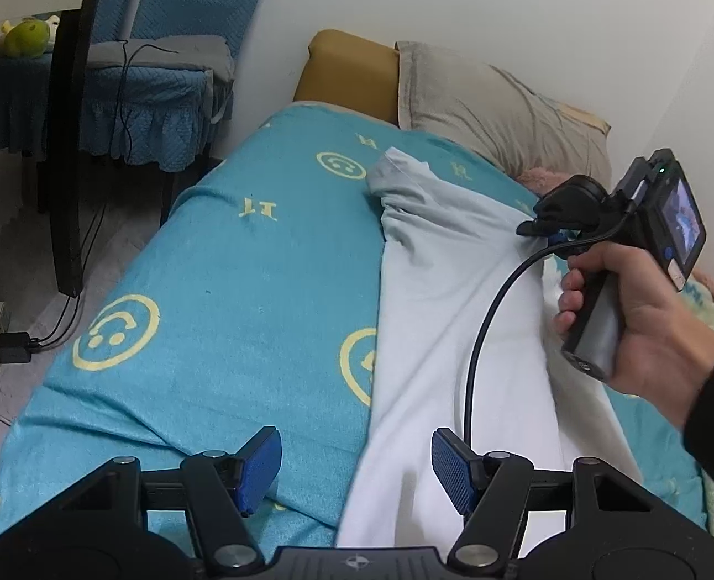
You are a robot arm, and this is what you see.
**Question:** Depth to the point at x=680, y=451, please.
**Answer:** 0.388 meters

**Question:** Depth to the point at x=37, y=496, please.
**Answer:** 0.145 meters

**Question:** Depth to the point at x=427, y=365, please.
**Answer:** 0.273 meters

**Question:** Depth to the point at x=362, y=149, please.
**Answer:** 0.692 meters

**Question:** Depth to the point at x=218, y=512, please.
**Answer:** 0.068 meters

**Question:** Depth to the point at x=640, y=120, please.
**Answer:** 1.092 meters

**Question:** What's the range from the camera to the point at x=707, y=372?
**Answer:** 0.180 meters

